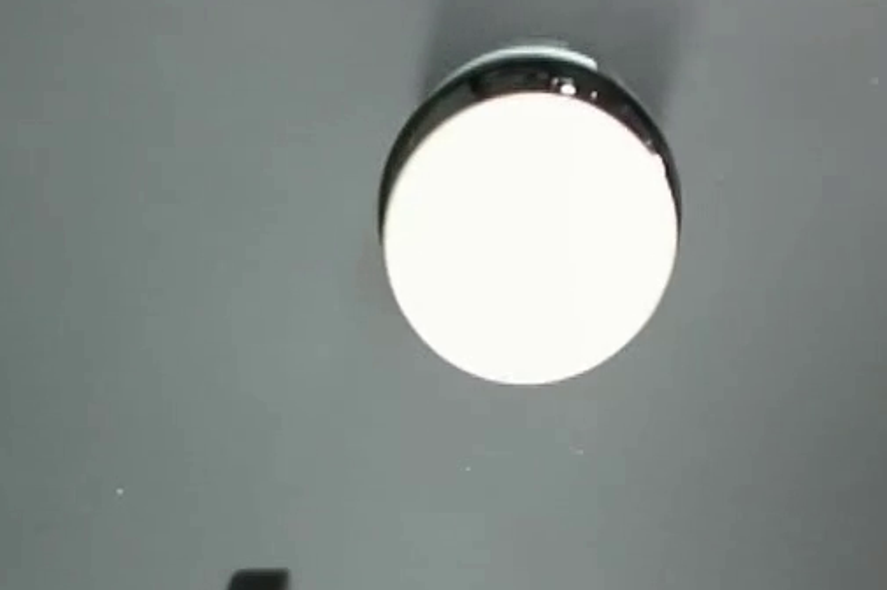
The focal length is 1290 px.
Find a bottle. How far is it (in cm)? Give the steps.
Pixel: (531, 241)
Endpoints: (378, 215), (678, 215)
Size in the image = 678 - 378 = 300 px
Actual size ≈ 5.7 cm
Depth = focal length × actual size / size in the image = 1290 × 5.7 / 300 = 24.5 cm
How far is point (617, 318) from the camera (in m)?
0.25
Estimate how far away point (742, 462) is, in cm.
37.8
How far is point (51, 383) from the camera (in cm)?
39.1
